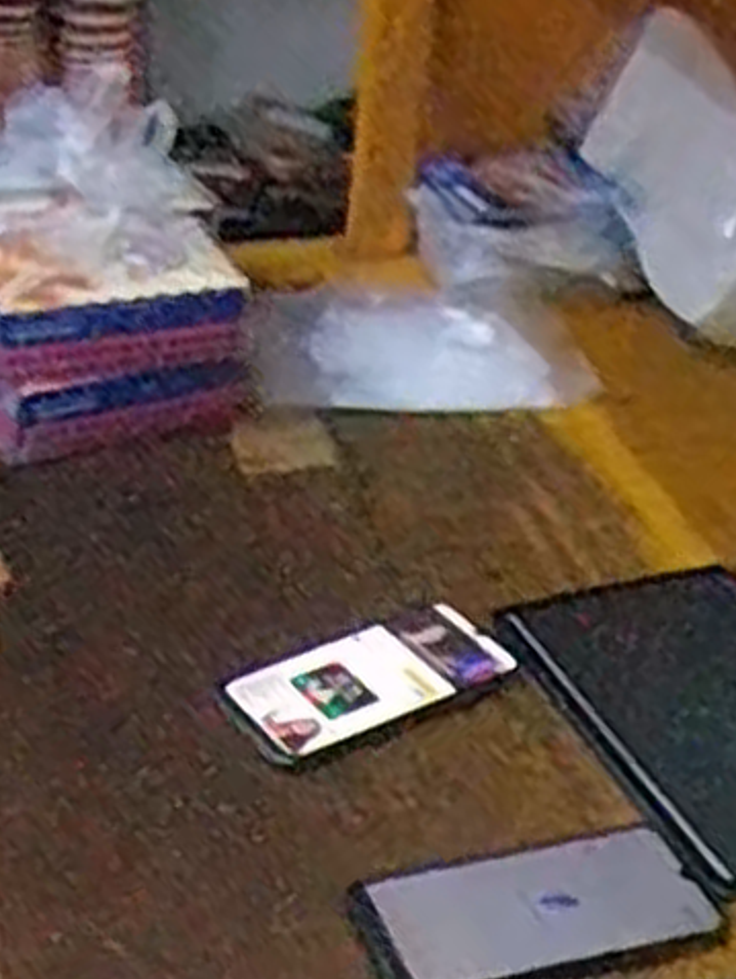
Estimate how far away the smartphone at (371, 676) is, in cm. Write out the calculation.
Opposite edges: (246, 729), (490, 636)
True size across the line of sight ~ 14.9 cm
Apparent size = sqrt((490 - 246)**2 + (729 - 636)**2) = 261 px
Focal length ~ 1550 px
Distance = focal length * true size / apparent size = 1550 * 14.9 / 261 = 88.5 cm
